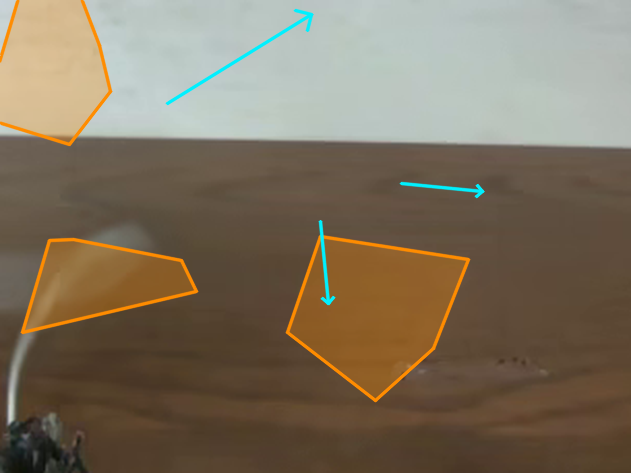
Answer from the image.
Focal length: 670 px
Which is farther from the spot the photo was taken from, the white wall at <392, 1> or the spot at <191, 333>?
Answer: That would be the white wall at <392, 1>.
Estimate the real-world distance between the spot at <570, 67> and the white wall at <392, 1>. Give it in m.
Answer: That's roughly 0.156 metres.
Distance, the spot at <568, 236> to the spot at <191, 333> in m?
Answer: Roughly 0.255 metres.
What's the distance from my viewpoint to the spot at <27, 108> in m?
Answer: The camera is 0.614 metres from the spot at <27, 108>.
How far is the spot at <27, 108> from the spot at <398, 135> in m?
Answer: My estimate is 0.324 metres.
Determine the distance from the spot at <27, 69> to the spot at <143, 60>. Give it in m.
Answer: I'd say 0.101 metres.
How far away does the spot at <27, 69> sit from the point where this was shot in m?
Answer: I'd estimate 0.596 metres.
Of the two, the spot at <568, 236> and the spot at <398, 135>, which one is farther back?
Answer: The spot at <398, 135> is more distant.
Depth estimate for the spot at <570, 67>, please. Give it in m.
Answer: Depth: 0.538 metres.
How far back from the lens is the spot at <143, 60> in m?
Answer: Somewhere near 0.579 metres.
